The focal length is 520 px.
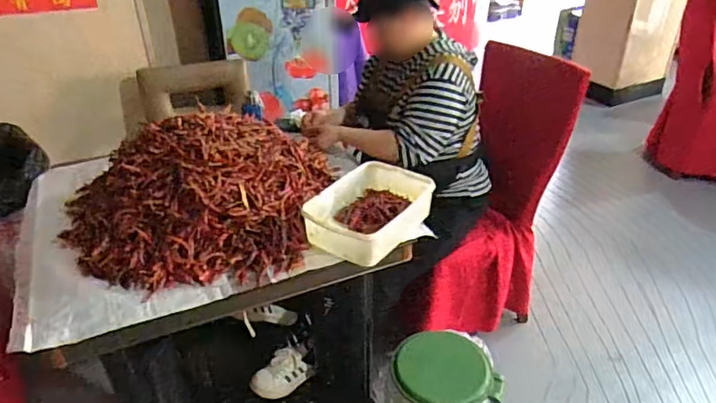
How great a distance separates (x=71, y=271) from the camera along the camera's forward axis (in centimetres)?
106.7

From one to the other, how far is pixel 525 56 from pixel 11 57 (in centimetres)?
177.8

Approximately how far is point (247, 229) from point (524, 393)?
1083 mm

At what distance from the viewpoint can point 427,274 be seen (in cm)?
154.4

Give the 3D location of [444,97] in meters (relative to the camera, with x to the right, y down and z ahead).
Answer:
(0.225, -0.269, 1.357)

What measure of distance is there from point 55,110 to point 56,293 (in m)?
1.282

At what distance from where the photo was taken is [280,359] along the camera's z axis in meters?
1.510

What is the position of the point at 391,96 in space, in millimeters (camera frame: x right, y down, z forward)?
(94, -300, 1489)

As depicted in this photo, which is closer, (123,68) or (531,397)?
(531,397)

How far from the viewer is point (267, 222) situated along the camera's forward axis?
3.678 ft

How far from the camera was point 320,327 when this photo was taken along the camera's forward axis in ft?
4.895

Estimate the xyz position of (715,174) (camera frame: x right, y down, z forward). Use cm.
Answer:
(167.6, -12.8, 245.4)

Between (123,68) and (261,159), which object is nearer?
(261,159)

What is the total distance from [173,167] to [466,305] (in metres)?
0.989

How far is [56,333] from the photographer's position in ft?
3.063

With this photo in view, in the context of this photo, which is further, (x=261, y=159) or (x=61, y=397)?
(x=61, y=397)

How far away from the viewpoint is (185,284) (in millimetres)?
1048

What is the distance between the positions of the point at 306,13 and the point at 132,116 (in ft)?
2.616

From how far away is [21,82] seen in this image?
193.7cm

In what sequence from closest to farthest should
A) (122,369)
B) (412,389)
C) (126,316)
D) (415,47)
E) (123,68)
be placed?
(126,316)
(122,369)
(412,389)
(415,47)
(123,68)

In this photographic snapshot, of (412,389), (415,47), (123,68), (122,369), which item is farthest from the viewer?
(123,68)

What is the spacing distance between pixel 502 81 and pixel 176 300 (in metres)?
1.190

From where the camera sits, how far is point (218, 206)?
3.550 feet
